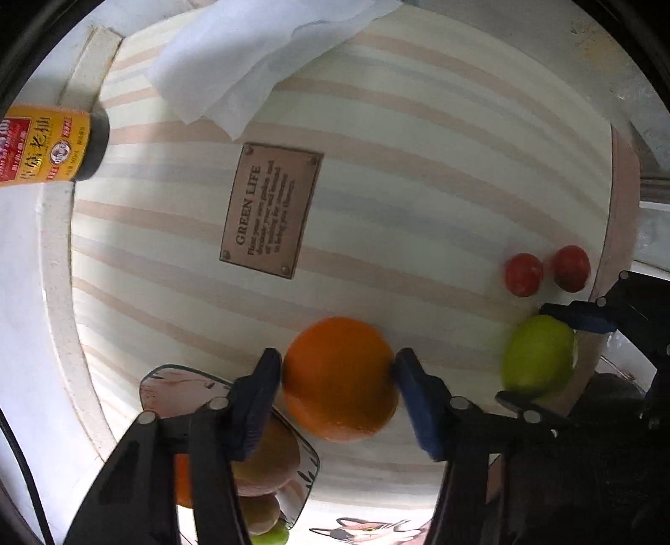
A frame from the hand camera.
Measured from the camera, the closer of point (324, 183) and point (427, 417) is point (427, 417).
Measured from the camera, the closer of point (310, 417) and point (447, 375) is point (310, 417).
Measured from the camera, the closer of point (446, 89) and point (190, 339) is point (446, 89).
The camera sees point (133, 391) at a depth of 0.174 m.
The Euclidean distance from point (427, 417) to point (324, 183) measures 0.110 m.
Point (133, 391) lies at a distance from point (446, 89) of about 0.340 m.
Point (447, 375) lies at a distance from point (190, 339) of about 0.166 m.
